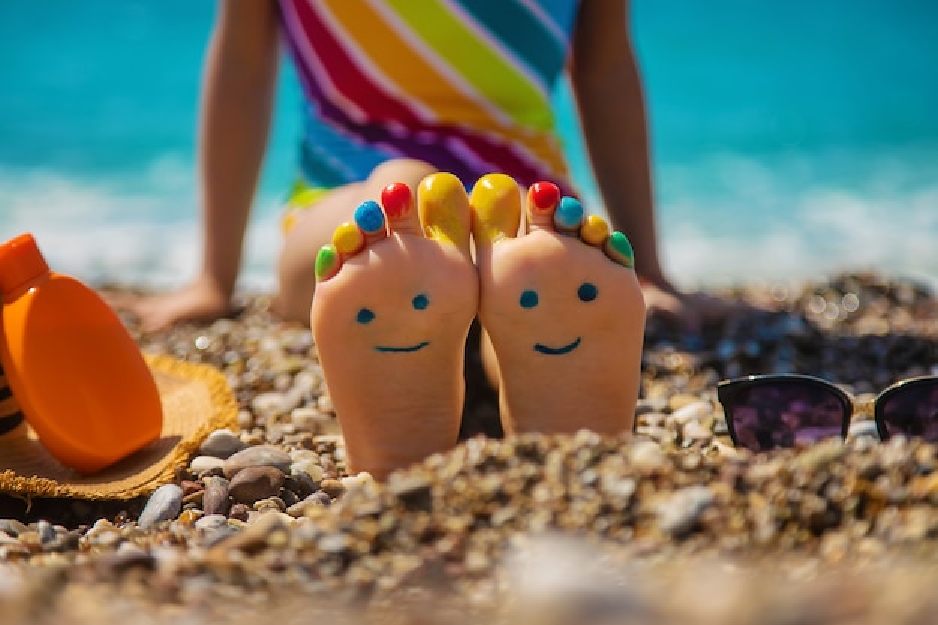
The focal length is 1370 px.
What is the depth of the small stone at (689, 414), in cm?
78.7
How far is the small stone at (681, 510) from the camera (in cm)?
49.2
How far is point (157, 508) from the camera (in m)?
0.65
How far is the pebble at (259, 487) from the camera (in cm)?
66.5
